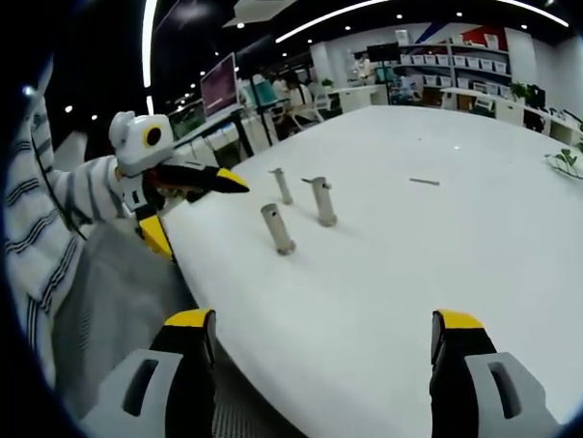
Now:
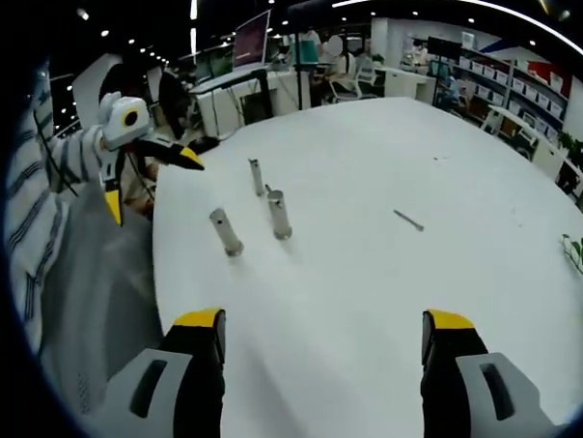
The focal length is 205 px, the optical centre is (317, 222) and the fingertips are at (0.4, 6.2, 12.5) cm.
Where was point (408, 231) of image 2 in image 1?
[429, 189]
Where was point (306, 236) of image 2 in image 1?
[351, 218]
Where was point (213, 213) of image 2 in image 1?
[264, 208]
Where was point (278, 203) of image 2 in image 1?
[324, 186]
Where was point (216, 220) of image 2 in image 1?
[270, 213]
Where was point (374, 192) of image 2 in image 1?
[386, 173]
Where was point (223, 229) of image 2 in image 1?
[274, 227]
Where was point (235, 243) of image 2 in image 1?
[286, 241]
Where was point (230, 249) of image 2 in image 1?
[283, 249]
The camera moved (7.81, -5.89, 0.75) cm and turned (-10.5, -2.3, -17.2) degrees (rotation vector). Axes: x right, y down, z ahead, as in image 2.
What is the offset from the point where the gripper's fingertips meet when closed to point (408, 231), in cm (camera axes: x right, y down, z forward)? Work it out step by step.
Match in image 1: (429, 189)
Lens distortion: too large to triangulate
Depth by eye: about 26.3 cm
Right of the camera: about 12.5 cm
Down from the camera: about 1.3 cm
From the fingertips = (right, down, depth) - fingertips = (12.5, 1.3, 26.3) - (0.4, 6.2, 12.5) = (12.1, -4.9, 13.8) cm
Would the fingertips close on that exact spot? no
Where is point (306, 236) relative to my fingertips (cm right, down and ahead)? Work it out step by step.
Match in image 1: (351, 218)
Lens distortion: small
Without the rotation = (351, 218) rotated by (10.5, 2.3, 17.2) degrees = (365, 192)
Disparity in x = 365 - 306 = 59 px
Pixels from centre = 365 - 317 = 48 px
Depth = (focal length * move right - pixels from centre * move ahead) / disparity = (205 * 7.81 - 48 * 0.75) / 59 = (1601.05 - 36) / 59 = 1565.05 / 59 = 26.5 cm
Right of the camera = (x - centre x) * depth / focal length = (306 - 317) * 26.5 / 205 = -1.4 cm
Down from the camera = (y - centre y) * depth / focal length = (236 - 222) * 26.5 / 205 = 1.8 cm
From the fingertips = (right, down, depth) - fingertips = (-1.4, 1.8, 26.5) - (0.4, 6.2, 12.5) = (-1.8, -4.4, 14.0) cm
Would the fingertips close on that exact spot? no
